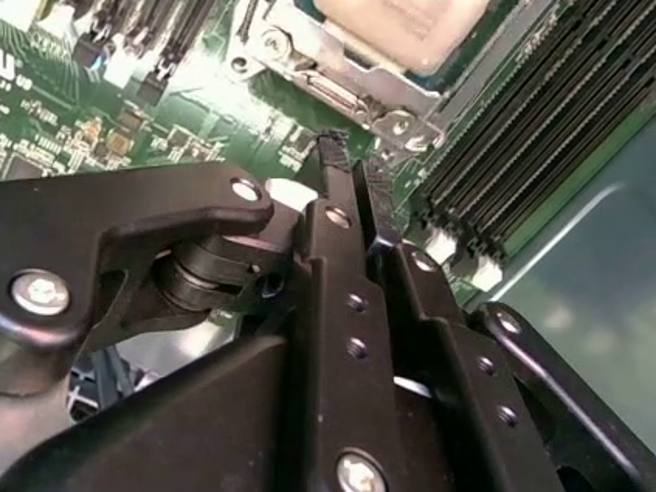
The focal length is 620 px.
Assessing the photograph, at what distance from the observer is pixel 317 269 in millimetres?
98

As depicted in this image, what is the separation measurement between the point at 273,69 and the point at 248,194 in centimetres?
8.2

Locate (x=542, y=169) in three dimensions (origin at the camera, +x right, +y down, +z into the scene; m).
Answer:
(0.070, -0.025, 0.206)

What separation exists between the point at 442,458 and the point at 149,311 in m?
0.053

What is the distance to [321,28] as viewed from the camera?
17.4 centimetres

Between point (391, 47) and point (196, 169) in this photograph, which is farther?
point (391, 47)

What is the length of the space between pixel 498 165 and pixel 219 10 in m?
0.100

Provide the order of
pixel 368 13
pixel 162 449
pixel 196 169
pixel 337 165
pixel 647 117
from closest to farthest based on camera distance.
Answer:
pixel 162 449 → pixel 196 169 → pixel 337 165 → pixel 368 13 → pixel 647 117

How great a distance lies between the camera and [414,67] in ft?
0.592

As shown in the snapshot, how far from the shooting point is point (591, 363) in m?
0.177

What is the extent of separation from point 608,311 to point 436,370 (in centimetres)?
10.6

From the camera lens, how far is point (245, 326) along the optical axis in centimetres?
11.3

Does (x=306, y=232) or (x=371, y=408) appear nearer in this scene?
(x=371, y=408)

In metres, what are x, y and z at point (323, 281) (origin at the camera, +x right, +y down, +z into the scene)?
(-0.001, 0.005, 0.094)

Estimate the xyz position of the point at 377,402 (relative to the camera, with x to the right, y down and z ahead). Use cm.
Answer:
(0.6, 1.9, 7.6)

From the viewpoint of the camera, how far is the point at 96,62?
17.0 centimetres

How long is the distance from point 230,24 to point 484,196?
0.100 meters

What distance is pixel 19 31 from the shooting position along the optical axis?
0.179 meters

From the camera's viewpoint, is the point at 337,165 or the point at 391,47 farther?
the point at 391,47

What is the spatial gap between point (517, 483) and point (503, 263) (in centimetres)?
14.5

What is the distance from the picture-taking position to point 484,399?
3.42 inches

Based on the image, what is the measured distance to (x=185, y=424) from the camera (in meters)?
0.067

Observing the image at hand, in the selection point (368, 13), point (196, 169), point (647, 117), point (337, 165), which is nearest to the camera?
point (196, 169)
